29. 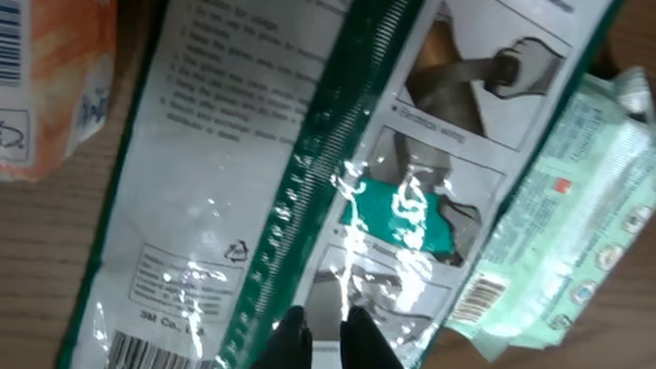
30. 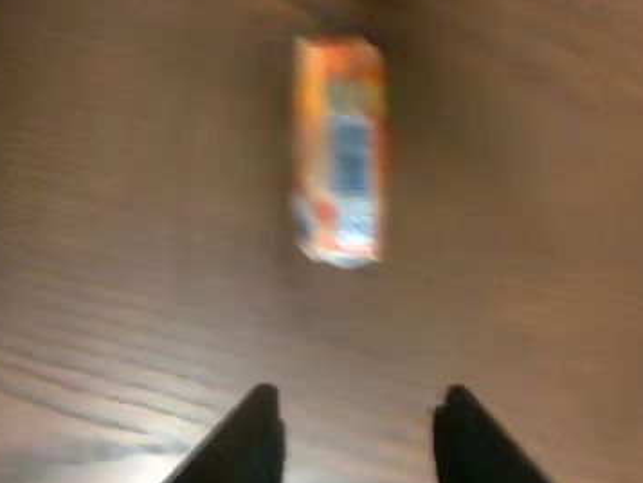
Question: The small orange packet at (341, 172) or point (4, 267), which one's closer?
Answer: The small orange packet at (341, 172).

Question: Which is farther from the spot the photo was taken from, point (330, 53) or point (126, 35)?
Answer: Point (126, 35).

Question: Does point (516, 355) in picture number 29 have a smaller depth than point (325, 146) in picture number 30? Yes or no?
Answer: No.

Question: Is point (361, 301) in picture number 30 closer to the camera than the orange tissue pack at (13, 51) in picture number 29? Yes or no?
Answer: No.

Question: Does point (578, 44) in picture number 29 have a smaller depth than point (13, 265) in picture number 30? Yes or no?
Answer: Yes.

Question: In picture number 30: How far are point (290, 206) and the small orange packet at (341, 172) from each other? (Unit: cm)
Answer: 5.8 cm.

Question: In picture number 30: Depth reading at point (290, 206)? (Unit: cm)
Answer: 24.9 cm.

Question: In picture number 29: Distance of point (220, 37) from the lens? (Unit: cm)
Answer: 12.2 cm.

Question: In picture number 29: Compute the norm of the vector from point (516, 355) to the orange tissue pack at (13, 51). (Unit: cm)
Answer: 24.7 cm.

